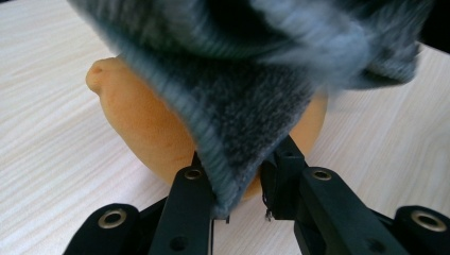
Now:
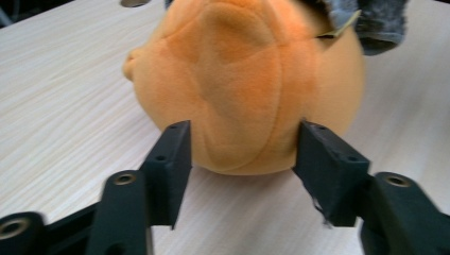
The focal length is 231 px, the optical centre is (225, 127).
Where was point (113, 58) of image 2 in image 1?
[82, 59]
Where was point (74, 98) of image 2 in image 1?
[37, 97]
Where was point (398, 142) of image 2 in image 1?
[341, 161]
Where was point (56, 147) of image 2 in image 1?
[12, 147]
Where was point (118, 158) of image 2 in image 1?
[77, 163]
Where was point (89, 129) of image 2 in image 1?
[50, 131]
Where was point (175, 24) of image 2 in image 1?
hidden
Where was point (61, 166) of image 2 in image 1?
[15, 168]
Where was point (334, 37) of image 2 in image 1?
moved
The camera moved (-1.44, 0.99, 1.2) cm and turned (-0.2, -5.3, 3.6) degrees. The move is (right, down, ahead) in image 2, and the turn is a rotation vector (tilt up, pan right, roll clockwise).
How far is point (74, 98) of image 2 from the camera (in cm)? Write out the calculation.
In image 1: (37, 97)
Lens distortion: small
Corrected for the turn = (37, 97) rotated by (0.2, 5.3, -3.6) degrees = (69, 109)
Disparity in y = 109 − 98 = 11 px
Pixels from centre = 109 − 127 = -18 px
Depth = (focal length × move down − pixels from centre × move ahead) / disparity = (231 × 0.99 − (-18) × 1.2) / 11 = (228.69 − (-21.6)) / 11 = 250.29 / 11 = 22.8 cm
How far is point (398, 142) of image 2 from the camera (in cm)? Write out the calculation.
In image 1: (341, 161)
Lens distortion: small
Corrected for the turn = (341, 161) rotated by (0.2, 5.3, -3.6) degrees = (371, 154)
Disparity in x = 371 − 398 = -27 px
Pixels from centre = 371 − 225 = 146 px
Depth = (focal length × move right − pixels from centre × move ahead) / disparity = (231 × (-1.44) − 146 × 1.2) / (-27) = (-332.64 − 175.2) / (-27) = -507.84 / (-27) = 18.8 cm
